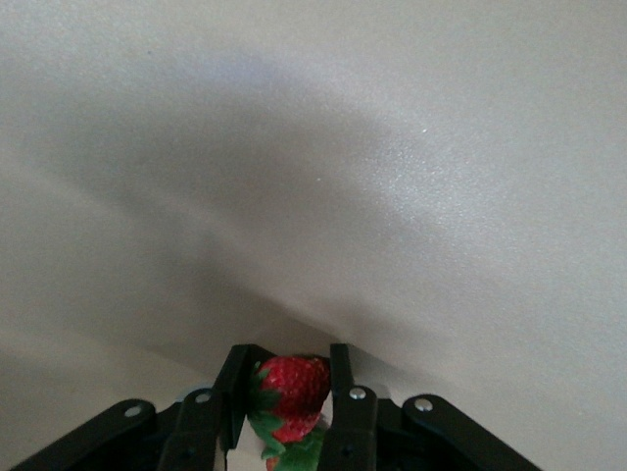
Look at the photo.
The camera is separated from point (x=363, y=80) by 13.8 cm.
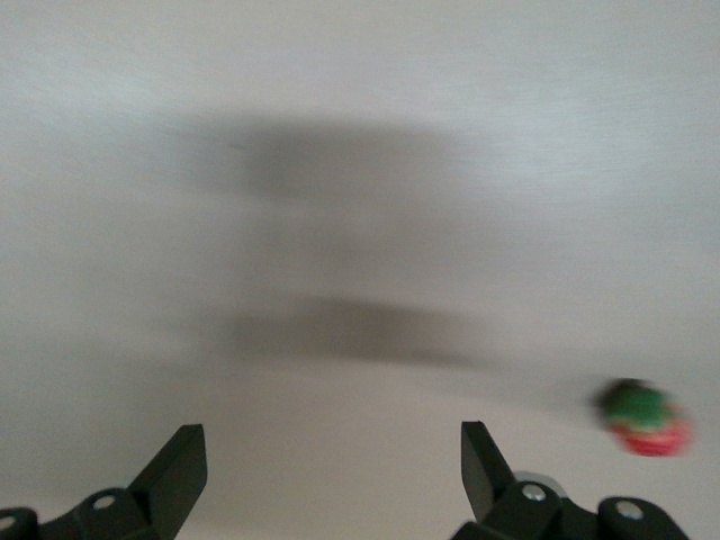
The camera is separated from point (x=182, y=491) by 12.9 cm.
